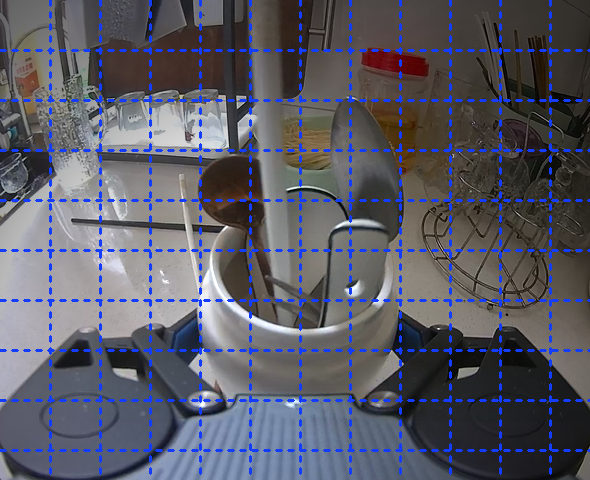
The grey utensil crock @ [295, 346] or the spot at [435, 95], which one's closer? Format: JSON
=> {"answer": "grey utensil crock @ [295, 346]"}
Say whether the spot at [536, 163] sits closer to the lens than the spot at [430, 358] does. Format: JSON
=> {"answer": false}
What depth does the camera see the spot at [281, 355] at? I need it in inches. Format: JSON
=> {"answer_in": 3.2}
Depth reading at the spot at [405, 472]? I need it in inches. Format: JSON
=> {"answer_in": 1.4}
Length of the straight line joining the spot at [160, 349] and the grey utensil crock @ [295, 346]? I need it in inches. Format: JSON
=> {"answer_in": 1.5}
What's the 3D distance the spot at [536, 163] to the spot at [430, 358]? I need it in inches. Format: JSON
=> {"answer_in": 11.9}
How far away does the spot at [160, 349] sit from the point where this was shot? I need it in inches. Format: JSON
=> {"answer_in": 2.8}
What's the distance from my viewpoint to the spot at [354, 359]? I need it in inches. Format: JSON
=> {"answer_in": 3.3}
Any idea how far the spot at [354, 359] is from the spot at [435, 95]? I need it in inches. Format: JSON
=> {"answer_in": 15.2}
